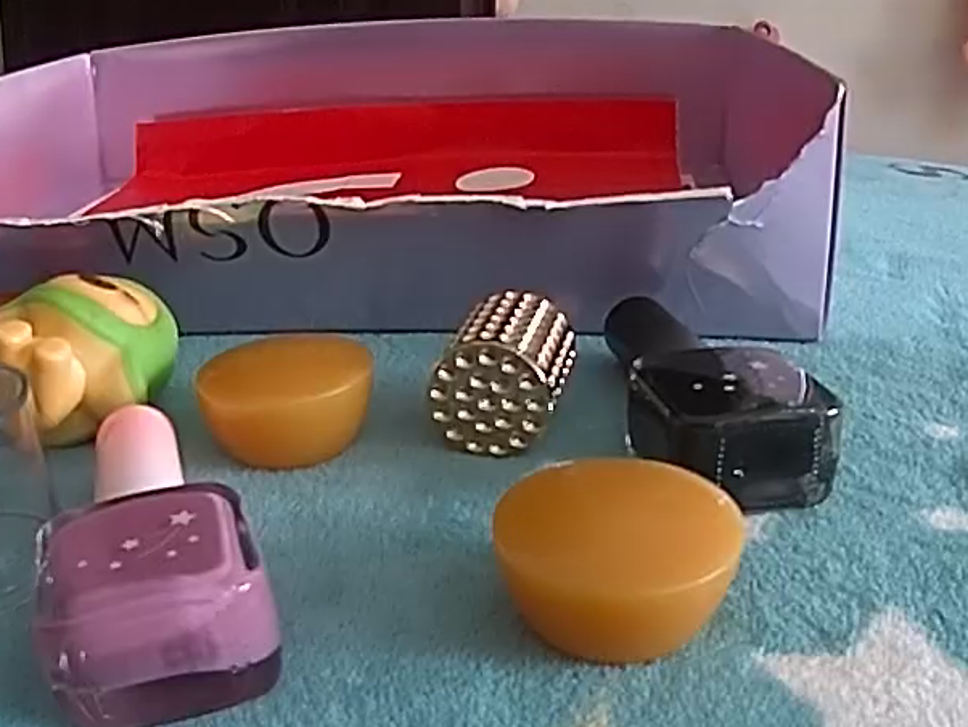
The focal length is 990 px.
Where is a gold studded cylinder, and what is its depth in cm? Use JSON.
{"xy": [505, 373], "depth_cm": 18.4}
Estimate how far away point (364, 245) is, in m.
0.224
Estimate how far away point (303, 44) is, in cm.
39.2
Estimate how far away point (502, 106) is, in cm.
40.1
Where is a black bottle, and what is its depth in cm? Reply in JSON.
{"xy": [735, 418], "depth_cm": 16.5}
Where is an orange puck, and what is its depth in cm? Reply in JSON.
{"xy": [618, 558], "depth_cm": 13.4}
